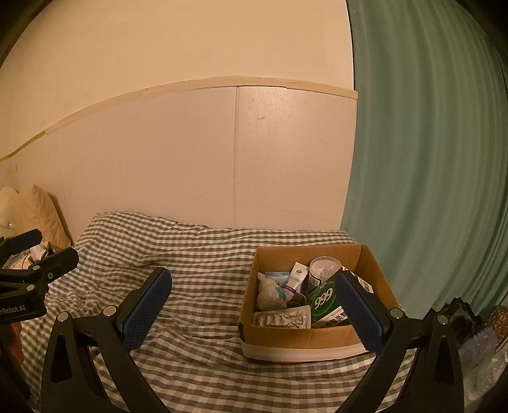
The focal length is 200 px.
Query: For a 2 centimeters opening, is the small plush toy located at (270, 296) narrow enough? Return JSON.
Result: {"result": false}
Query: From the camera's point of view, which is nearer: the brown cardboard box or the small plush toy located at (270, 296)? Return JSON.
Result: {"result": "small plush toy"}
